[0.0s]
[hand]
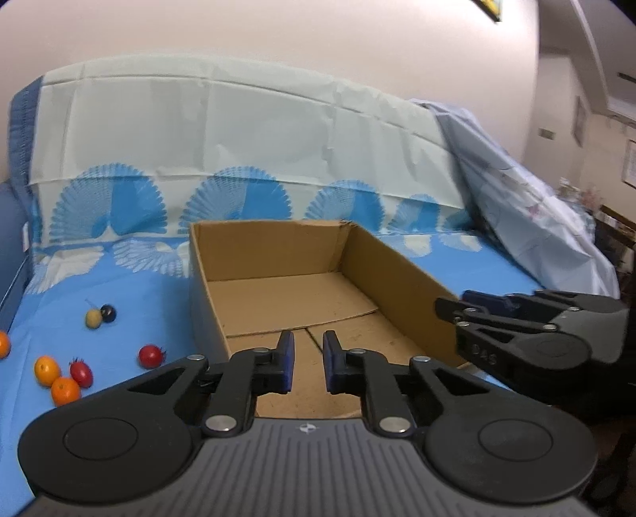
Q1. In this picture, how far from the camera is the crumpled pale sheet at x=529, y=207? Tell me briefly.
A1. 805mm from the camera.

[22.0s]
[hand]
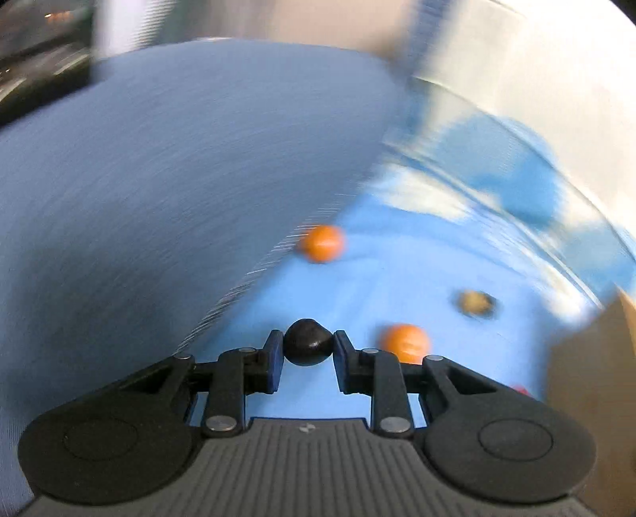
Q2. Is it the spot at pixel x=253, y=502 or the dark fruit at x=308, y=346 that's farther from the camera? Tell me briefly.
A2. the dark fruit at x=308, y=346

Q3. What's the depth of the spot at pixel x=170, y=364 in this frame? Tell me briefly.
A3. I'd say 87mm.

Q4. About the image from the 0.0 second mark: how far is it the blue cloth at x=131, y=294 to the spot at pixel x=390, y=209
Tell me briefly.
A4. Best guess: 740mm.

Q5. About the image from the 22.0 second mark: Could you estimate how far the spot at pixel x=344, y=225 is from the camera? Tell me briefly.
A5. Approximately 368mm.

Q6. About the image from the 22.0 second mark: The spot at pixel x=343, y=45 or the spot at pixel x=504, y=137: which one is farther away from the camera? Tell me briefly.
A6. I'd go with the spot at pixel x=343, y=45.

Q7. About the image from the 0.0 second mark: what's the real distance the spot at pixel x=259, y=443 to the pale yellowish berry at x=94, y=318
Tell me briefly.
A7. About 415mm.

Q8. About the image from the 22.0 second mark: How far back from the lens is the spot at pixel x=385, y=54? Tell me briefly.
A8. About 565mm from the camera.

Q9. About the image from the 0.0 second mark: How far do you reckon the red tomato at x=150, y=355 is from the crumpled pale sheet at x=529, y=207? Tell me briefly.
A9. Straight line: 1121mm.

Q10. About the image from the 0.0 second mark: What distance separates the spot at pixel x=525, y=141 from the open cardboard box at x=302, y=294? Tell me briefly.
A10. Approximately 2061mm.

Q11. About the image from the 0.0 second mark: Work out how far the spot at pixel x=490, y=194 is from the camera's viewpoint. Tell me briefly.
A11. 946mm, roughly.

